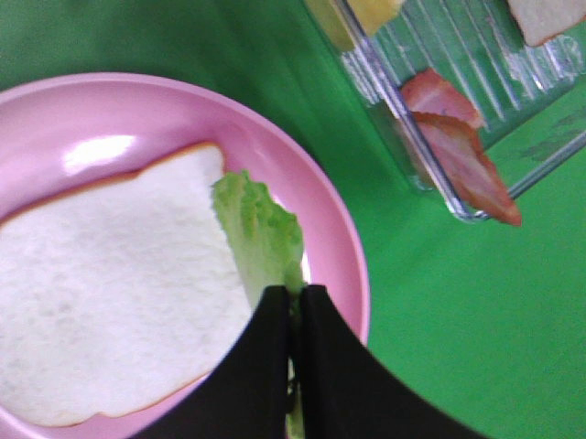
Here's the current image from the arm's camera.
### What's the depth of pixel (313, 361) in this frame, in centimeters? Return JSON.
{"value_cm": 8.2}

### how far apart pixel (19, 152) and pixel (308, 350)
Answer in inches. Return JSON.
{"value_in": 6.2}

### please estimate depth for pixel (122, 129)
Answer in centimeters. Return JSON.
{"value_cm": 19.5}

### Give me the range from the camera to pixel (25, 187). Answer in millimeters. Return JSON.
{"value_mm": 189}

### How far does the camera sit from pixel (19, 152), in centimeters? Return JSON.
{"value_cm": 18.8}

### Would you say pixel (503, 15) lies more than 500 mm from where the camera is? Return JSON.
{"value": false}

